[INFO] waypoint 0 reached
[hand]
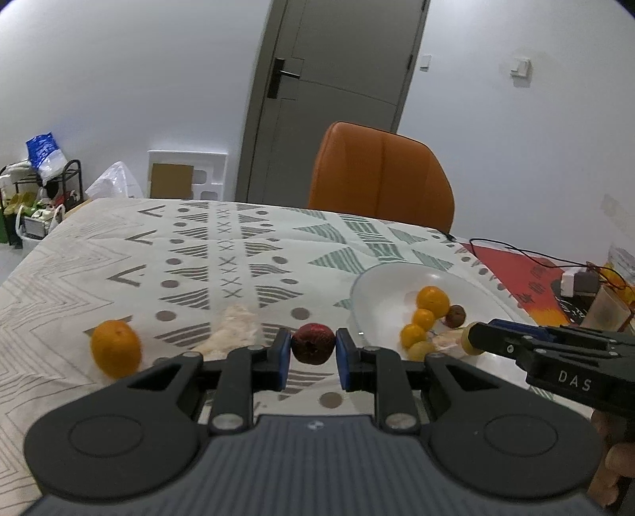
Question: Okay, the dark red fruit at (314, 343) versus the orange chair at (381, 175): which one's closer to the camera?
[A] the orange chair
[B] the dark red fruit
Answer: B

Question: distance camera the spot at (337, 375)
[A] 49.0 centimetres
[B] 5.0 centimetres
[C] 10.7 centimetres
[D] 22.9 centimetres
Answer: D

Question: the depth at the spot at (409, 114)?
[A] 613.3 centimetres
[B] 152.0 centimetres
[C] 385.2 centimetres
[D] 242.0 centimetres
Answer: B

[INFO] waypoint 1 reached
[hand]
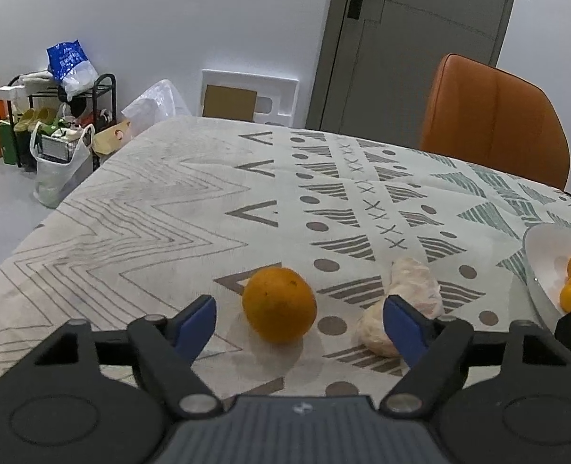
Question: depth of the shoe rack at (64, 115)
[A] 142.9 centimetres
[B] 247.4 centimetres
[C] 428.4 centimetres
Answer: A

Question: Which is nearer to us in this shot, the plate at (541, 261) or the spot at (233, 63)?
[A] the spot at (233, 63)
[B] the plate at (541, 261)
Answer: B

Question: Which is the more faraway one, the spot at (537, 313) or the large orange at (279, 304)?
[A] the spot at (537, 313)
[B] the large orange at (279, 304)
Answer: A

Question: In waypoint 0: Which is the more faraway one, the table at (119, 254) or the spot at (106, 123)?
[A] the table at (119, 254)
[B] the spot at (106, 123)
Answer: B

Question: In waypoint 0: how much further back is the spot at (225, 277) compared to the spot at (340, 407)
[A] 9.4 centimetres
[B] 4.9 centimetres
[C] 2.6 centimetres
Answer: A

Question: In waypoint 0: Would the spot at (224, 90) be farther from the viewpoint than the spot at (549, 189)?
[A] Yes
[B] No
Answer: A

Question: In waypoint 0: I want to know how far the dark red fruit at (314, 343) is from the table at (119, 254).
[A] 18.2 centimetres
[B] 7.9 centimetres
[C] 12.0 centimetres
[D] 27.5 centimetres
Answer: D

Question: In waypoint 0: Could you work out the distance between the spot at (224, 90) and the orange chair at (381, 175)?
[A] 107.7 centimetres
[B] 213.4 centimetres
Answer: A

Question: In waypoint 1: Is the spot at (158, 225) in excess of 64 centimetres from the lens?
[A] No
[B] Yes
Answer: A

